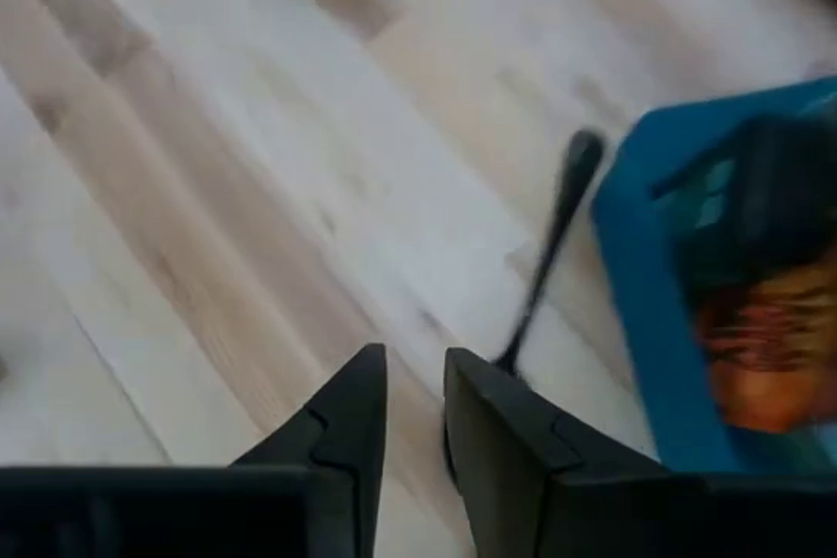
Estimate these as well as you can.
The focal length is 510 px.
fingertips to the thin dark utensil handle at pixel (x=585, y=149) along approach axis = 7 inches
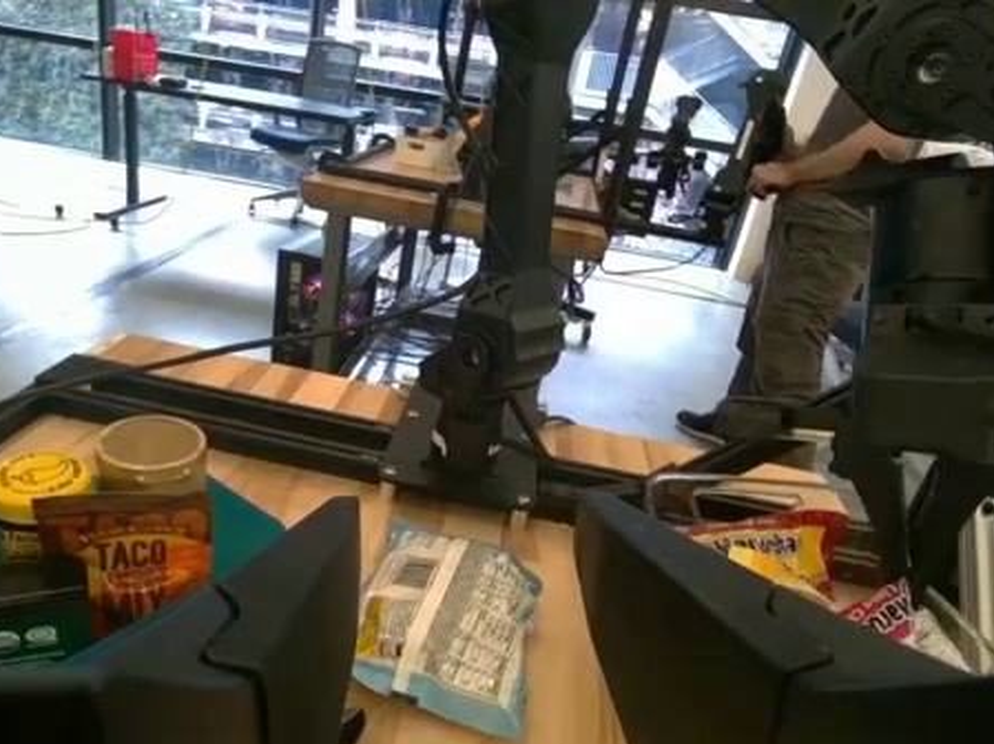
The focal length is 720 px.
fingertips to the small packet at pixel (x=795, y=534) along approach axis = 12 inches
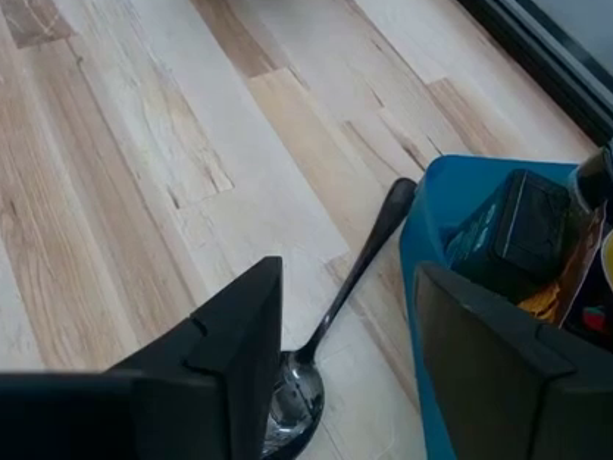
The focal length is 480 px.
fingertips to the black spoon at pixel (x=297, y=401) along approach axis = 3 inches
